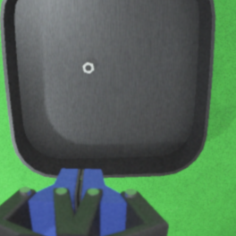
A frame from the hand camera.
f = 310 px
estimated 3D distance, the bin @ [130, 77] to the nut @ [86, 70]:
59 millimetres
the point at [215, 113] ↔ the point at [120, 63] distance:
155 millimetres
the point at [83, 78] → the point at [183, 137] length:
163 millimetres
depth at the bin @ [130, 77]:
408 millimetres
